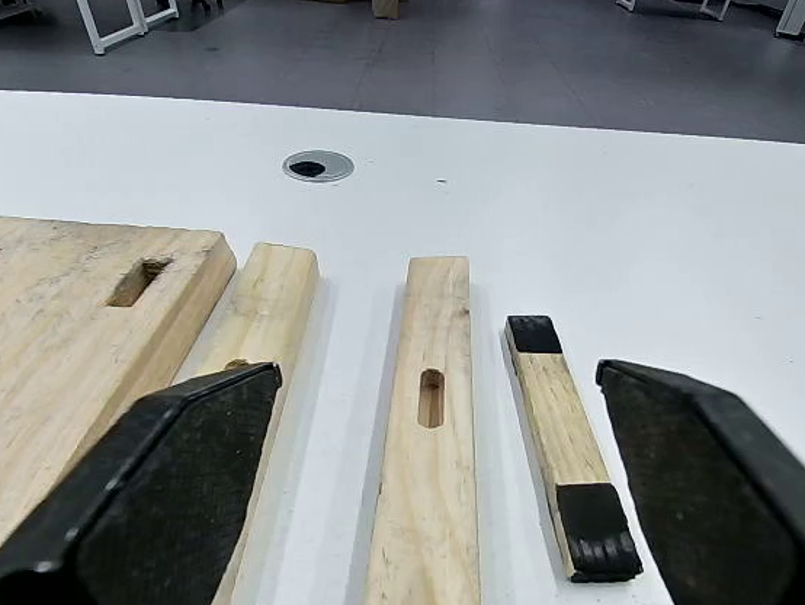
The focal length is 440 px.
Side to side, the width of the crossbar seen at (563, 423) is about 1.2 in.
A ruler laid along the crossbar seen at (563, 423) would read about 5.3 in.
